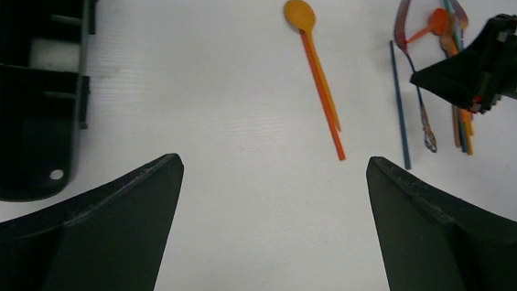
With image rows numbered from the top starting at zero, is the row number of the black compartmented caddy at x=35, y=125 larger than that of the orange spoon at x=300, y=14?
yes

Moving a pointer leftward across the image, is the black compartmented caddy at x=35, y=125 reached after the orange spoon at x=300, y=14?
yes

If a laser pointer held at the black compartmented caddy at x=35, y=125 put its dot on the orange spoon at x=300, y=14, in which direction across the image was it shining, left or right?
right

